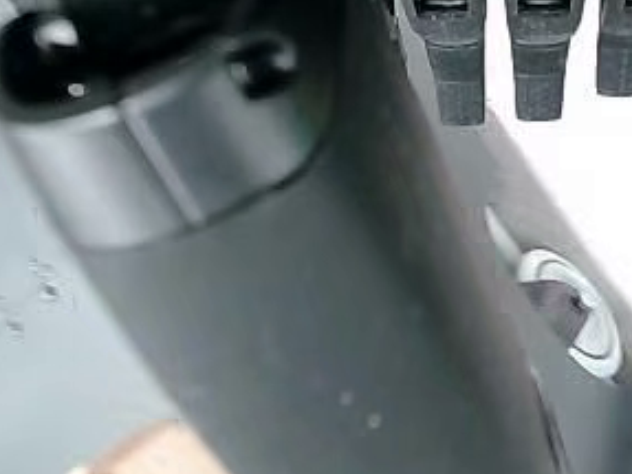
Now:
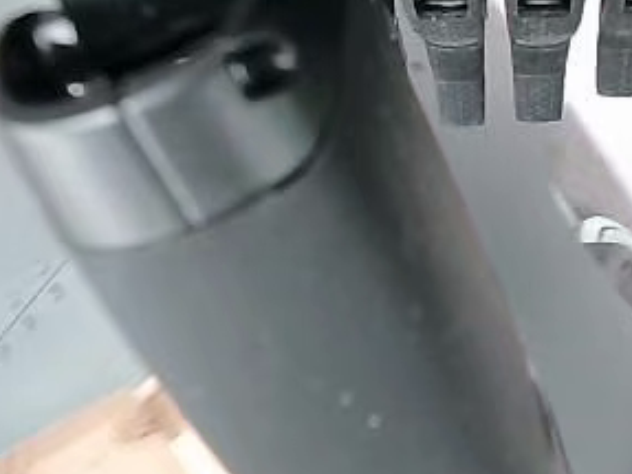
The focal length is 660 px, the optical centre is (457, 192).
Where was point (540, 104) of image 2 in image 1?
on the gripper
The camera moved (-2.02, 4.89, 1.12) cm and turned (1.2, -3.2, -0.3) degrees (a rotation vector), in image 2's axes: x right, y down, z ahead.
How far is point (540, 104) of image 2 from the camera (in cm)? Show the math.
Same point in image 1: it moves with the camera, so can't triangulate
Depth ≈ 19.6 cm
